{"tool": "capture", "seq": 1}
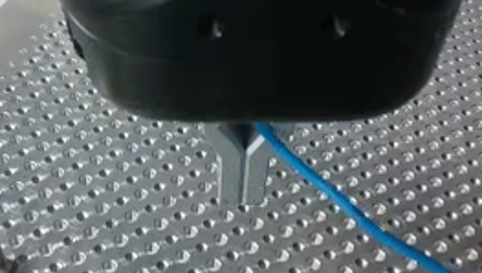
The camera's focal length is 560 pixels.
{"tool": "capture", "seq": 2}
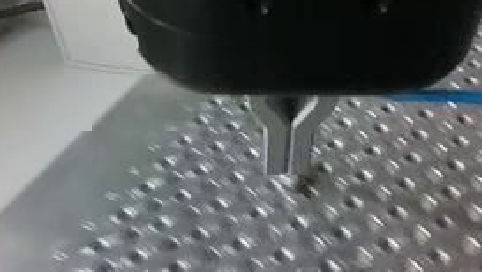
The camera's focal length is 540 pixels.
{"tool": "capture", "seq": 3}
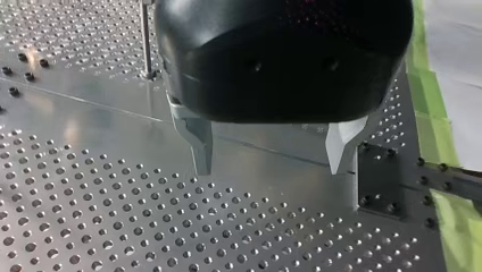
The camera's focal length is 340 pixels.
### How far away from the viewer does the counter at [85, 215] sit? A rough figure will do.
0.33 m

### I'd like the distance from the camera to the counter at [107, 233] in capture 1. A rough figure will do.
0.35 m

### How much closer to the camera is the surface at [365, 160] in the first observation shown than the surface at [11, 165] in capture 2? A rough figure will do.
1.01 m

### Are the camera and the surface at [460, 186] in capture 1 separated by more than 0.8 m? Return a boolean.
false

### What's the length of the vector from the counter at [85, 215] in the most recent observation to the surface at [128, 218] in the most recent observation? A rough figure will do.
0.04 m

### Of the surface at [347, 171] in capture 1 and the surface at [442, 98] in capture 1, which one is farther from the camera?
the surface at [442, 98] in capture 1

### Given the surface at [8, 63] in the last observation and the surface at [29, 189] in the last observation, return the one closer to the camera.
the surface at [29, 189] in the last observation

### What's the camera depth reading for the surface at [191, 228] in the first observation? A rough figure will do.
0.36 m

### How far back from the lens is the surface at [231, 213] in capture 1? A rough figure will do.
0.37 m

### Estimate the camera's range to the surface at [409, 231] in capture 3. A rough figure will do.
0.37 m

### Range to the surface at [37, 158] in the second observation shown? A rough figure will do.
1.45 m

